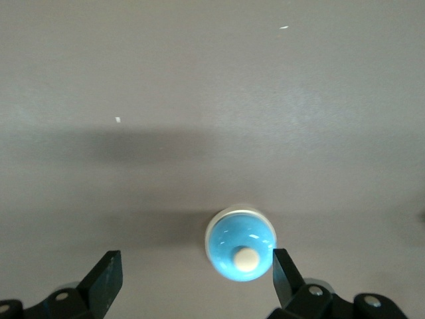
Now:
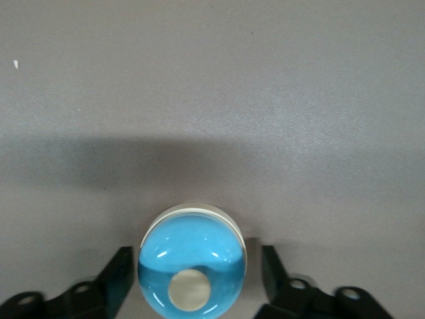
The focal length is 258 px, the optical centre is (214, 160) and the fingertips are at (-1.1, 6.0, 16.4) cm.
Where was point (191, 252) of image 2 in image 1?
[243, 238]
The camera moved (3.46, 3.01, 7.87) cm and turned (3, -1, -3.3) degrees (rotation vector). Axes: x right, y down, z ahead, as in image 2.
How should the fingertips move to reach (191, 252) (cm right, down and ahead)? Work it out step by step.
Same point in image 1: (243, 238)
Lens distortion: small
Without the rotation = (243, 238) rotated by (-3, 1, 3.3) degrees = (243, 255)
Parallax in x = 243 - 191 = 52 px
Pixels from centre = 243 - 214 = 29 px
Depth = (focal length * move right - pixels from centre * move ahead) / parallax = (258 * 3.46 - 29 * 7.87) / 52 = (892.68 - 228.23) / 52 = 664.45 / 52 = 12.8 cm
Right of the camera = (x - centre x) * depth / focal length = (191 - 214) * 12.8 / 258 = -1.1 cm
Down from the camera = (y - centre y) * depth / focal length = (252 - 160) * 12.8 / 258 = 4.6 cm
Offset = (right, down, depth) - fingertips = (-1.1, 4.6, 12.8) - (-1.1, 6.0, 16.4) = (0.0, -1.4, -3.6) cm
Would the fingertips close on that exact spot? maybe
